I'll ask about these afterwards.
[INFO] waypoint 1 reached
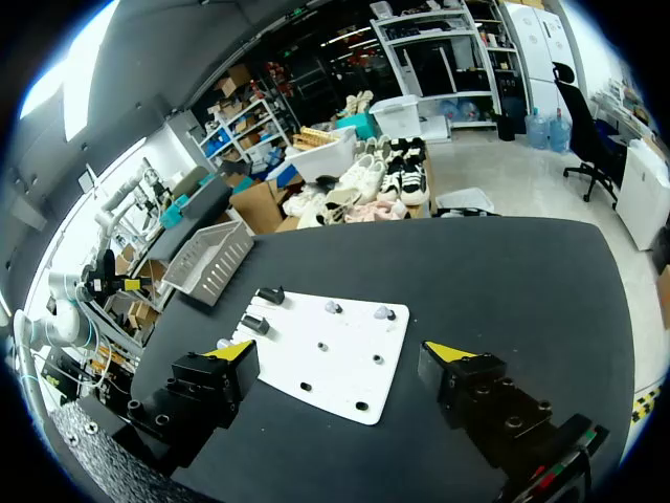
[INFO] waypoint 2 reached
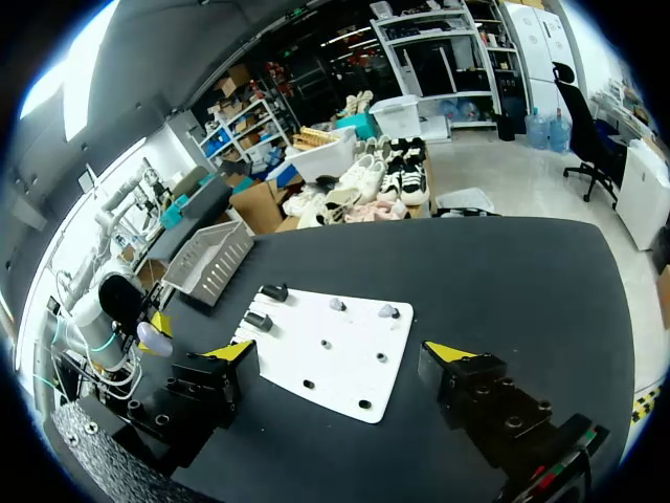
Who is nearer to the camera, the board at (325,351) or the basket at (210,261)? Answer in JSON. {"result": "board"}
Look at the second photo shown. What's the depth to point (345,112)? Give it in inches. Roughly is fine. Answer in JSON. {"result_in": 50}
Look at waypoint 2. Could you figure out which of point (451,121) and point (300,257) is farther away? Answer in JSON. {"result": "point (451,121)"}
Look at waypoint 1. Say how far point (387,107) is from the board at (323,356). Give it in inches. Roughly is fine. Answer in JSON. {"result_in": 51}
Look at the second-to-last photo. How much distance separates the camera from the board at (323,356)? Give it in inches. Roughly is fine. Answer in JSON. {"result_in": 11}
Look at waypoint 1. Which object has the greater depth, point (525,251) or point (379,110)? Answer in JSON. {"result": "point (379,110)"}
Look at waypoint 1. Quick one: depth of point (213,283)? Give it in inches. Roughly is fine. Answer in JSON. {"result_in": 19}
